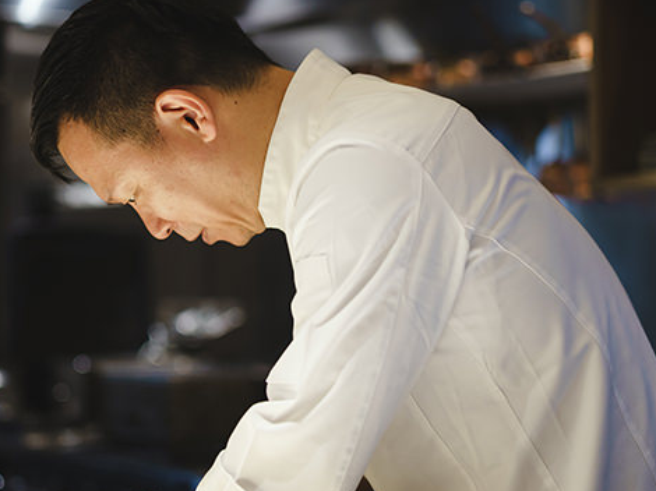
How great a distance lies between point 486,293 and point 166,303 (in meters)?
4.04

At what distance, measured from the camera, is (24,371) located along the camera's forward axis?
16.7ft

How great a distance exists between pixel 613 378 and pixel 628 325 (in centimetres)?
7

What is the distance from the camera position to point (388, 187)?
124cm

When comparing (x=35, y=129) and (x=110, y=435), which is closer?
(x=35, y=129)

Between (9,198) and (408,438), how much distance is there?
13.2 feet

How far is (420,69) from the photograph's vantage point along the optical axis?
13.0 feet

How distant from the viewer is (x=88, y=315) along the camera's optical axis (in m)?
5.20

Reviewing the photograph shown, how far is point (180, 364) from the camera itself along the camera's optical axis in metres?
4.11

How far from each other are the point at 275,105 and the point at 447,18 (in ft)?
8.29

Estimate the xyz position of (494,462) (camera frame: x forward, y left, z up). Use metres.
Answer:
(1.32, -0.17, -0.22)

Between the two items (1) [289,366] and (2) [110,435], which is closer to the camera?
(1) [289,366]

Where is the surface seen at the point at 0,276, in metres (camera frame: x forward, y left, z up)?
(5.04, 1.26, -0.12)

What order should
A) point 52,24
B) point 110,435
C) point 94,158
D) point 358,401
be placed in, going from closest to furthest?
point 358,401, point 94,158, point 110,435, point 52,24

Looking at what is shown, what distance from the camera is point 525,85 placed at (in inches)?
144

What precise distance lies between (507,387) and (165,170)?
0.45m

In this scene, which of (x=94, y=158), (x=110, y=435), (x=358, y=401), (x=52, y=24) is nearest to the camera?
(x=358, y=401)

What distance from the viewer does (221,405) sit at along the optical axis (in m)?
3.84

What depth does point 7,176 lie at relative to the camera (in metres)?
5.10

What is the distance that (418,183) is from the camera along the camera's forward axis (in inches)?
49.5

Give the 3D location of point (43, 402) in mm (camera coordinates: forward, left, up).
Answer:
(5114, 1111, -614)

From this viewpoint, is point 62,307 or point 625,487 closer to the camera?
point 625,487

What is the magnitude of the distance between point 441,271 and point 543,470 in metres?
0.24
